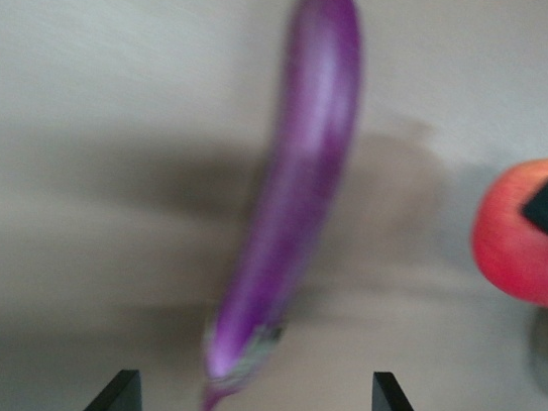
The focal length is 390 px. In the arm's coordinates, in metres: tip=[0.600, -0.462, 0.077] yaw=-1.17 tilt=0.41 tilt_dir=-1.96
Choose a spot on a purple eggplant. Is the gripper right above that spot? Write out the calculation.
Purple eggplant: pixel (318, 105)
Spot straight below the gripper: (235, 317)
Error right in the image ≈ 0.047 m
Error up in the image ≈ 0.105 m
Image right, in the arm's axes = (cos(yaw), sin(yaw)) = (cos(-1.17), sin(-1.17)) = (0.390, -0.921)
Image up, in the arm's axes = (-sin(yaw), cos(yaw)) = (0.921, 0.390)
Move = error right × image right + error up × image up = 0.047 × (0.390, -0.921) + 0.105 × (0.921, 0.390) = (0.115, -0.002) m
Target = tip + move = (0.600, -0.462) + (0.115, -0.002) = (0.715, -0.464) m
Distance to move = √(0.115² + (-0.002)²) = 0.115 m
Lined up (within 0.02 m)? 0.115 ≥ 0.02, so no
